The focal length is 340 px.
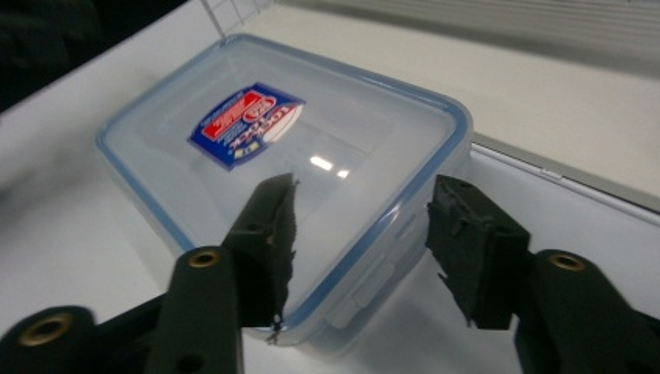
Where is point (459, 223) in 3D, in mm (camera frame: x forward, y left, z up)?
(81, -31, -9)

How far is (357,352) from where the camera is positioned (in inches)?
6.03

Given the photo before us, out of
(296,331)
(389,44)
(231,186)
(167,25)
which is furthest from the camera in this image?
(167,25)

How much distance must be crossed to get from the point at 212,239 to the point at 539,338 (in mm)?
106

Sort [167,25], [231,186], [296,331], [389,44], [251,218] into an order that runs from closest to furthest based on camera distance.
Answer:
[251,218], [296,331], [231,186], [389,44], [167,25]

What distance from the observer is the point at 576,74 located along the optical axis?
0.671ft

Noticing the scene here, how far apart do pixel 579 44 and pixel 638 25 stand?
0.114 feet

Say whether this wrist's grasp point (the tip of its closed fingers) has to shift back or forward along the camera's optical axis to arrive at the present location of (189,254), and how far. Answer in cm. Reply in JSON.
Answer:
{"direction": "back", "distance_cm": 4.1}

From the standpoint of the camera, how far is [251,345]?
0.17 meters

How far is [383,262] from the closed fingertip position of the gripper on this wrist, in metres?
0.03

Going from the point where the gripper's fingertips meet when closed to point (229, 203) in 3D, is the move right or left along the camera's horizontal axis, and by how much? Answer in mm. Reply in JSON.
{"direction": "left", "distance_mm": 51}

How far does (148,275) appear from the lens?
212 mm

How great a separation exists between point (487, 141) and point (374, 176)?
10.1 cm

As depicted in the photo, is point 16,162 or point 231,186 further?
point 16,162

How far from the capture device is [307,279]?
11.5 cm

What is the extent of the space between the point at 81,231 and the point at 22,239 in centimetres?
6.0

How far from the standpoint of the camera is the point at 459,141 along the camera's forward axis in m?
0.13

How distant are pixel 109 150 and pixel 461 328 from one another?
208mm

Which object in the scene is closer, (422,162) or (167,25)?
(422,162)

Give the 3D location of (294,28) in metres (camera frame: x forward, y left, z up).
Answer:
(0.336, 0.034, 0.157)

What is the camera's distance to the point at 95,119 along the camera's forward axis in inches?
14.08

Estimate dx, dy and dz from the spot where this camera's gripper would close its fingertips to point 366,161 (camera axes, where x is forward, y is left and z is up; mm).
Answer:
(25, -6, 17)

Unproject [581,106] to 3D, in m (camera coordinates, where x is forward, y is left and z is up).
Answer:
(0.190, -0.142, 0.045)

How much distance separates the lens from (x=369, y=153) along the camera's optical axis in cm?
13.9

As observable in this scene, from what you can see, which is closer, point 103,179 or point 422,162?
point 422,162

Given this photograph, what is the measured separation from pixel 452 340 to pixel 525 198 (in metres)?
0.08

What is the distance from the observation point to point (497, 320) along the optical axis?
0.07m
